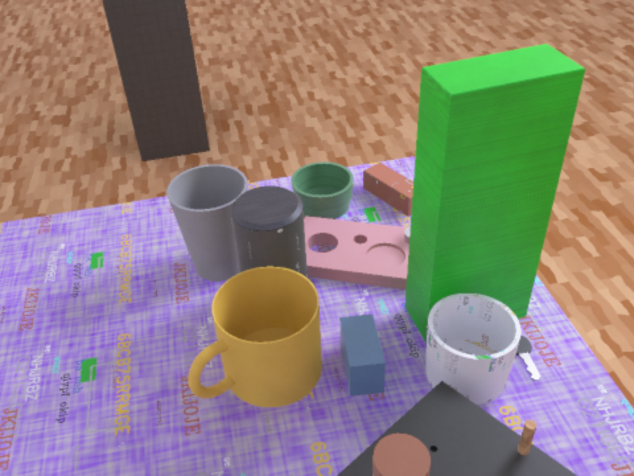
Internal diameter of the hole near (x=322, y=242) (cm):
3.4
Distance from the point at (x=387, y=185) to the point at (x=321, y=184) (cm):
8.6
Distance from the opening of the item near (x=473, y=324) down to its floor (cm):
5.3
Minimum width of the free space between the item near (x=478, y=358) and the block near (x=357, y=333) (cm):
3.9
